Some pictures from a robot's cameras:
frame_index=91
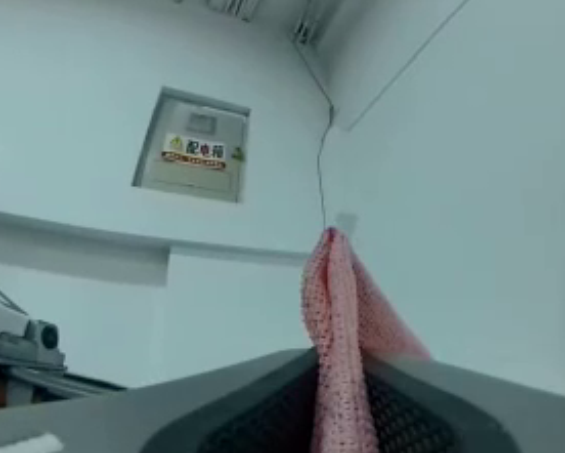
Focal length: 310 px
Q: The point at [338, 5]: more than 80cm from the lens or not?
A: Yes.
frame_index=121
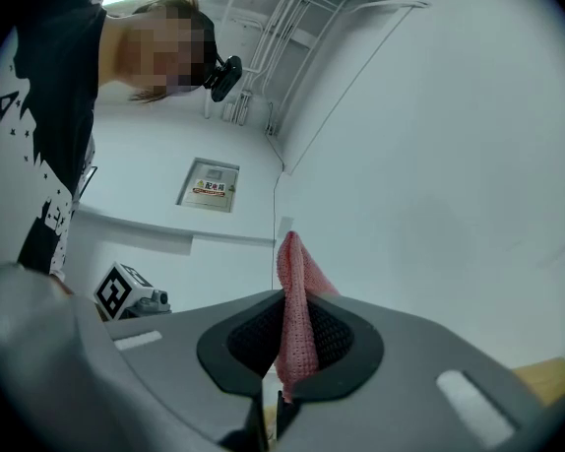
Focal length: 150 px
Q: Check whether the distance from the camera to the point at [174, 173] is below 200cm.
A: Yes.
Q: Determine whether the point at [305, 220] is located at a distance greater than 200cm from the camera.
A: No.
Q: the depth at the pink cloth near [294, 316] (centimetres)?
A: Roughly 8cm.
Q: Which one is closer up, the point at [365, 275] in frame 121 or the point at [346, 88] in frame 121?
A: The point at [365, 275] in frame 121.
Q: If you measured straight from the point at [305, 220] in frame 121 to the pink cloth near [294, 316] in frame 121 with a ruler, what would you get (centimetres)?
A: Roughly 96cm.
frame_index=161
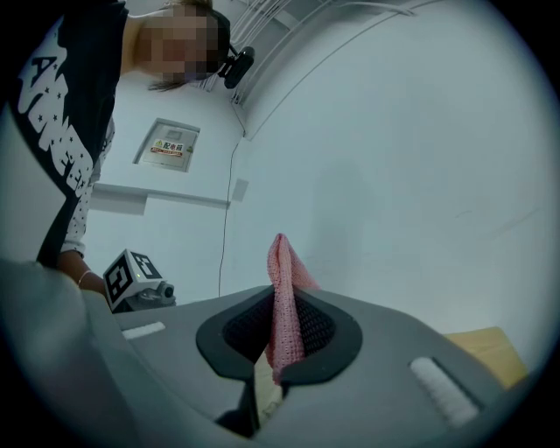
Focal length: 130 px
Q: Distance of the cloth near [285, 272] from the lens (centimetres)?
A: Roughly 10cm.
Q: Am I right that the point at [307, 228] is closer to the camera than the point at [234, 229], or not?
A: Yes.
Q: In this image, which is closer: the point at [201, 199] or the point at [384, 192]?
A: The point at [384, 192].
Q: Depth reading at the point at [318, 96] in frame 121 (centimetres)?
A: Roughly 102cm.
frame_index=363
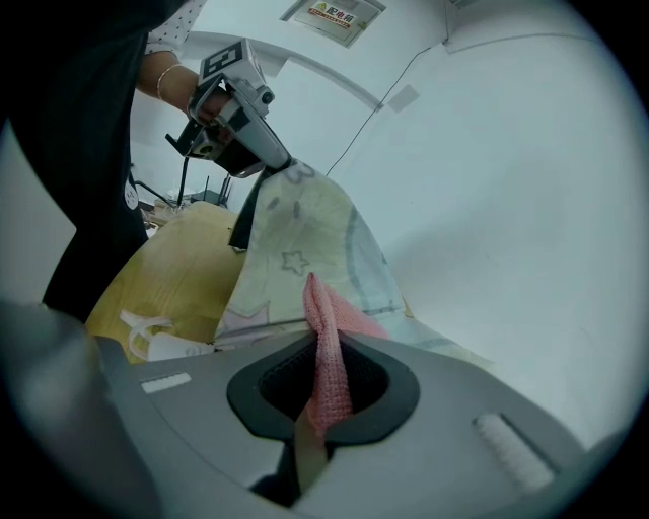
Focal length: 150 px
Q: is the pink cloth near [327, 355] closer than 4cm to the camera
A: No.
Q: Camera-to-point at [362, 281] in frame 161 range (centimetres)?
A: Roughly 36cm.
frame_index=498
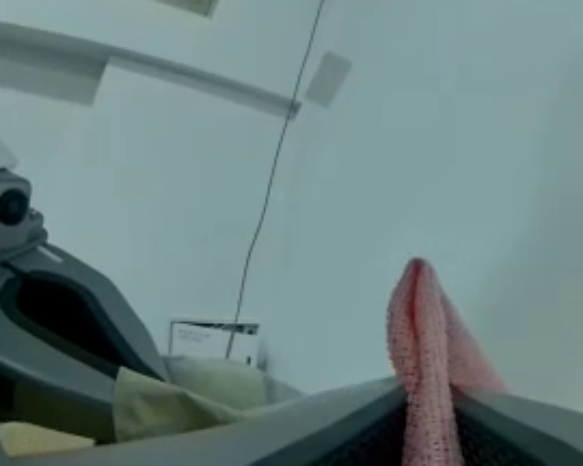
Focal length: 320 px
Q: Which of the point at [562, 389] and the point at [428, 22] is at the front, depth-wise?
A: The point at [562, 389].
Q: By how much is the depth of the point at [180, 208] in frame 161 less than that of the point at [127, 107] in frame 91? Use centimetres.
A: 45cm.
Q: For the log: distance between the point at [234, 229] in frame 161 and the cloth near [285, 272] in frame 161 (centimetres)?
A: Roughly 109cm.
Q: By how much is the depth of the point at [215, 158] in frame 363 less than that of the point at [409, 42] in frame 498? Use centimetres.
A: 57cm.
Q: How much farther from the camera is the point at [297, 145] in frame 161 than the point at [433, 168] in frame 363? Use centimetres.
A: 21cm.
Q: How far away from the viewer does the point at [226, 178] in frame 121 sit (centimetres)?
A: Roughly 136cm.
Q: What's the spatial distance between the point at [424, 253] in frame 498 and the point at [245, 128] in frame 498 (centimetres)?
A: Roughly 82cm.
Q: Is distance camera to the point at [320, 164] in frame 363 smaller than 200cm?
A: Yes.
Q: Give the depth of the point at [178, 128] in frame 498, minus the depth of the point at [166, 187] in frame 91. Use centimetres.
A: -20cm.
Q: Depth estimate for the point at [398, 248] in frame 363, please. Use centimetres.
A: Roughly 52cm.
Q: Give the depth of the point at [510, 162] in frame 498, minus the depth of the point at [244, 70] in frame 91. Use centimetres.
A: -123cm.
